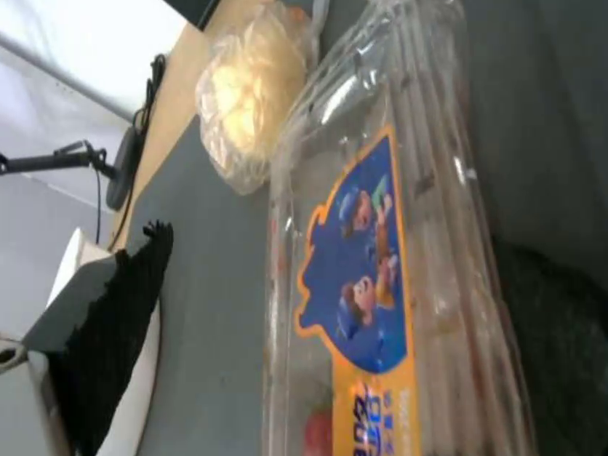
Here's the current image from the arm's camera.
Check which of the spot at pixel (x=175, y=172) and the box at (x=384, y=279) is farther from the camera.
The spot at pixel (x=175, y=172)
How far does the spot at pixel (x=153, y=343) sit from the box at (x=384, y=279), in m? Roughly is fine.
0.30 m
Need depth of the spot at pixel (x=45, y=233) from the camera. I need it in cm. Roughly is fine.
109 cm
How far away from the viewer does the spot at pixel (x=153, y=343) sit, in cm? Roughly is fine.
35 cm
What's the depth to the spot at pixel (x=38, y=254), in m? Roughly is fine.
1.05 m
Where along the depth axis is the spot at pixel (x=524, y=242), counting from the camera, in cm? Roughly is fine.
12 cm
